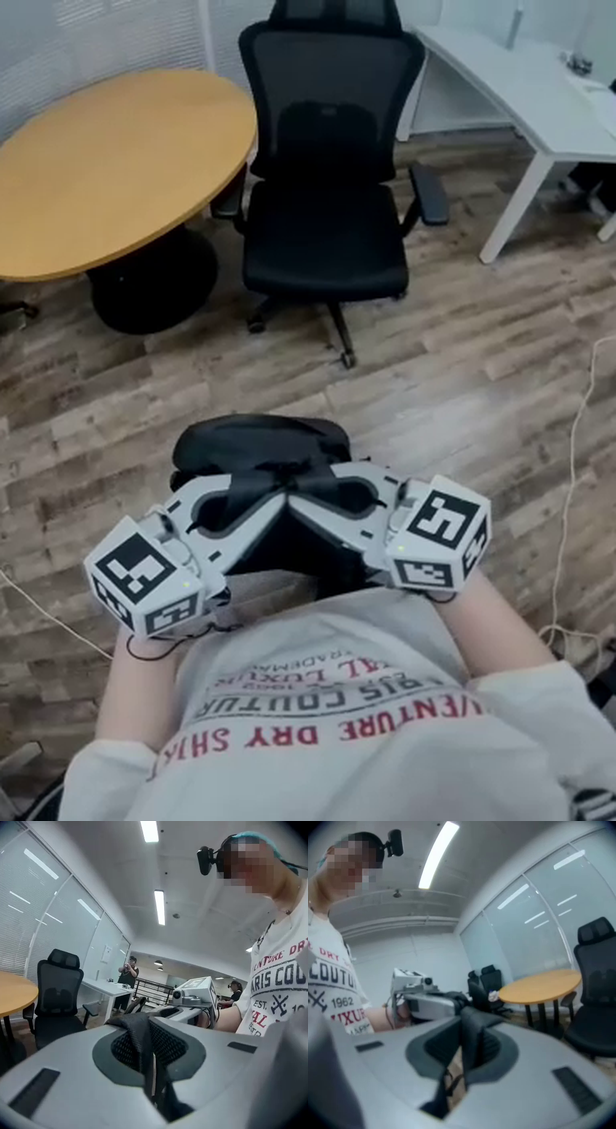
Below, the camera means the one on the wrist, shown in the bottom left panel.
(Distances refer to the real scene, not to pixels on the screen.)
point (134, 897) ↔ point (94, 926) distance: 1.68 meters
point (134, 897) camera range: 2.27 meters
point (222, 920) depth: 2.45 meters
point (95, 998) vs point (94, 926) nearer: point (94, 926)
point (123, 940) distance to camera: 3.03 meters
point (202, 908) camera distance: 2.30 meters
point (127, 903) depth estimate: 2.44 meters
